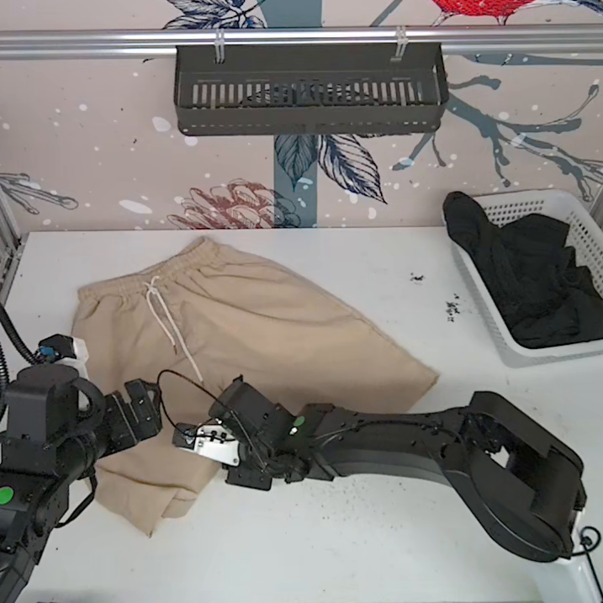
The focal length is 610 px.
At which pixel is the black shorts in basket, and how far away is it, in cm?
(529, 265), 110.0 cm
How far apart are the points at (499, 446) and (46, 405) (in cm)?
41.9
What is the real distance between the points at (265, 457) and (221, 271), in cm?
47.6
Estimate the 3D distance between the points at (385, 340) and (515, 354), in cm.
21.7
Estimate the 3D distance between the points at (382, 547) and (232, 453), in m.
0.248
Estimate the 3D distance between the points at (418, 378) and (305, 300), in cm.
24.7
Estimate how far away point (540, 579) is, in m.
0.586
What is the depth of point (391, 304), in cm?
111.9
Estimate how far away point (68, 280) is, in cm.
116.4
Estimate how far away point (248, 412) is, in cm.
72.6
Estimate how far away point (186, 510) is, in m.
0.870
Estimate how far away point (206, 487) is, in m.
0.890
